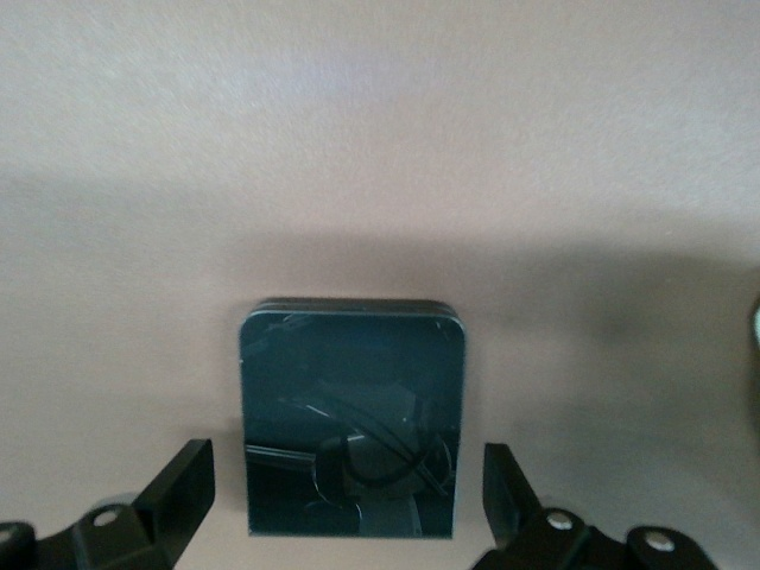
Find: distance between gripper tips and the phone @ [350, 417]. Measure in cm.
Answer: 2.1 cm.
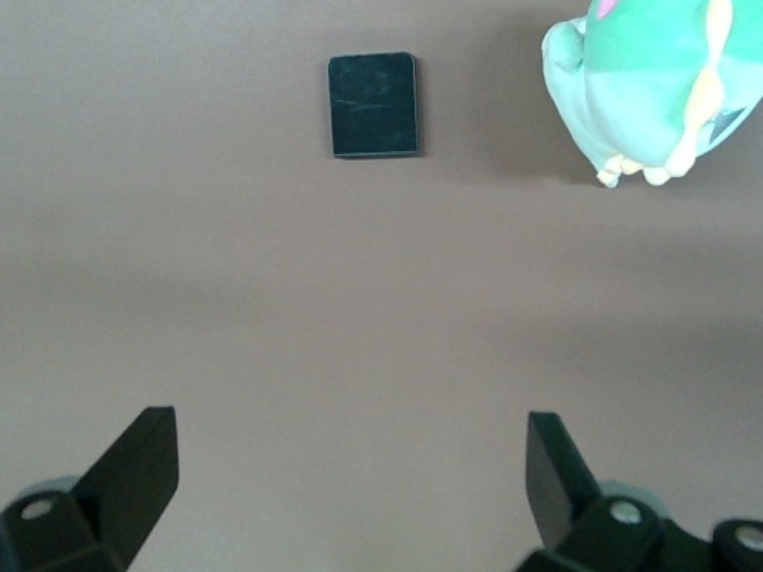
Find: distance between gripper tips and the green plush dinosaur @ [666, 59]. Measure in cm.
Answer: 25.3 cm.
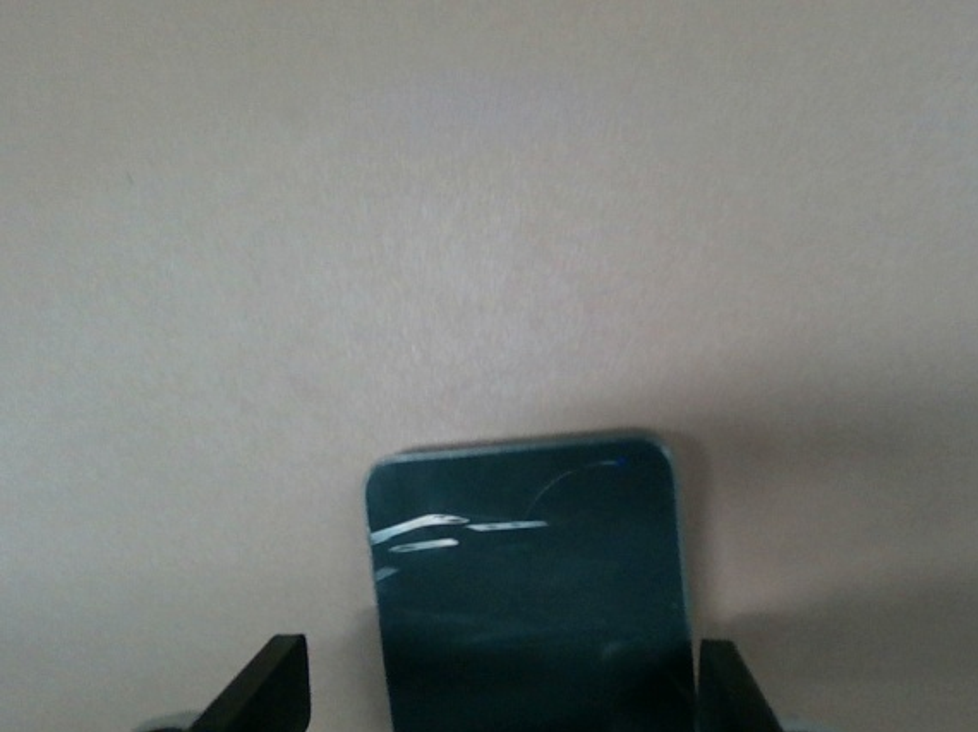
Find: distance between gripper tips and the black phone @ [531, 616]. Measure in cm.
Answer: 1.3 cm.
